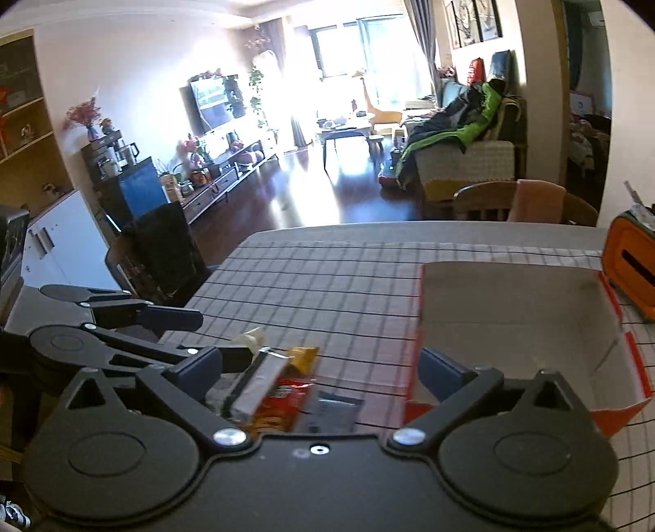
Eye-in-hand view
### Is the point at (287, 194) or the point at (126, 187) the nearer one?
the point at (126, 187)

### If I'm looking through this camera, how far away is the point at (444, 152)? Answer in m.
1.66 m

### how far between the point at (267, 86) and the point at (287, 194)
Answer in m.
2.04 m

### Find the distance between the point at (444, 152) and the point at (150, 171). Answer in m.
2.12 m

